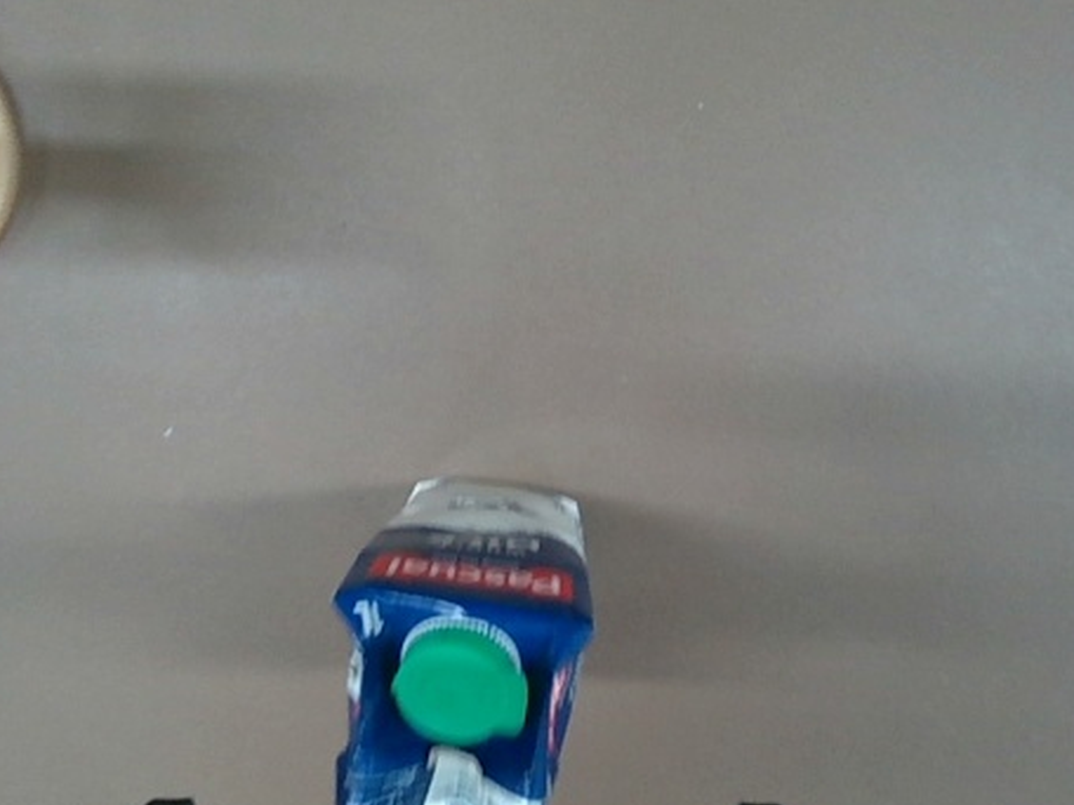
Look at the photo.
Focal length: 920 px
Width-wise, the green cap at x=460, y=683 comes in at three centimetres.
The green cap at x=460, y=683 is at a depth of twenty-three centimetres.
